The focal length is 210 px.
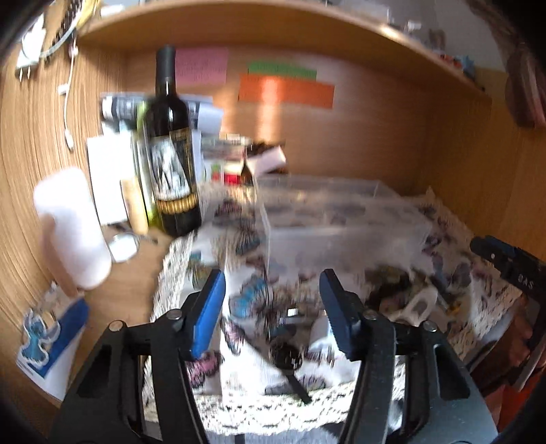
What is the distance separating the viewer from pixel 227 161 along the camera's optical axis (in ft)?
1.12

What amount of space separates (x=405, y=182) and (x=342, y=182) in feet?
1.04

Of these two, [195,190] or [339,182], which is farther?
[339,182]

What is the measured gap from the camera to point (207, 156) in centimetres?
32.1

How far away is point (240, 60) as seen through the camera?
334mm

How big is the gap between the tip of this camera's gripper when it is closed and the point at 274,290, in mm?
112

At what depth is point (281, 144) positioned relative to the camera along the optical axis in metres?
0.45

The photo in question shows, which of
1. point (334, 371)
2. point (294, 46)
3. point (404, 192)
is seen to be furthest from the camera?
point (404, 192)

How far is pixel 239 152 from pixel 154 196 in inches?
6.22

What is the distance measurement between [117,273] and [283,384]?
25.2 centimetres

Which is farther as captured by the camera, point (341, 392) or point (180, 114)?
point (180, 114)

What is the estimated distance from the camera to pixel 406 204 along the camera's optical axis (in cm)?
30.5

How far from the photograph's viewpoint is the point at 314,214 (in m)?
0.39

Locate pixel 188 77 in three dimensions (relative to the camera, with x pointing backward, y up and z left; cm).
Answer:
(-33.5, 29.7, 17.7)

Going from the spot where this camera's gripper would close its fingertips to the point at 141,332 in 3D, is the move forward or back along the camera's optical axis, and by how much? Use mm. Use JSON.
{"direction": "back", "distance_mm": 68}

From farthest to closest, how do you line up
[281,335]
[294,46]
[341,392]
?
[294,46]
[281,335]
[341,392]

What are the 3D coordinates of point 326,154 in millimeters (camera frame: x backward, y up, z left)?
(-470, 158, -126)

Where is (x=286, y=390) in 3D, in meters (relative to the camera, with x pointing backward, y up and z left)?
(-0.133, -0.142, -0.011)

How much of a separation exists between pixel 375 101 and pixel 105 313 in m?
0.65

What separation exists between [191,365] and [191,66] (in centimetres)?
49.1

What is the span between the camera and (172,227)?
29.8 cm

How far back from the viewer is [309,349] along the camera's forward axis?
0.548 ft

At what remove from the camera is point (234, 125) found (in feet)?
1.35

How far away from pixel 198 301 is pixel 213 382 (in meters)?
0.11

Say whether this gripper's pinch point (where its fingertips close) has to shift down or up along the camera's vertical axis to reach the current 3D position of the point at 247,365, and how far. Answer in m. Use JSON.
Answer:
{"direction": "down", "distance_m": 0.092}

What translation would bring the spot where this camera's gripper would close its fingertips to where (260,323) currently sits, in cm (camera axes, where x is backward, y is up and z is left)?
(-6.3, -6.9, 1.3)

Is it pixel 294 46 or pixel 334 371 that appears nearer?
pixel 334 371
